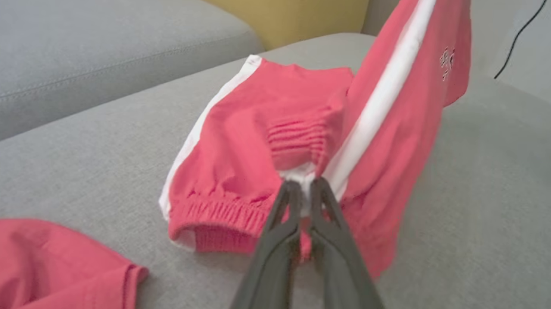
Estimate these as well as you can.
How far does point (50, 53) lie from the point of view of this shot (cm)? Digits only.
45.9
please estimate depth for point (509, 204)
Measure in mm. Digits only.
249
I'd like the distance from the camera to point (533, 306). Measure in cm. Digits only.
18.2
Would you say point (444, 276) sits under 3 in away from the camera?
no
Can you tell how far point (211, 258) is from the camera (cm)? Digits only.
18.3
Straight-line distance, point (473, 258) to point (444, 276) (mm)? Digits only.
35
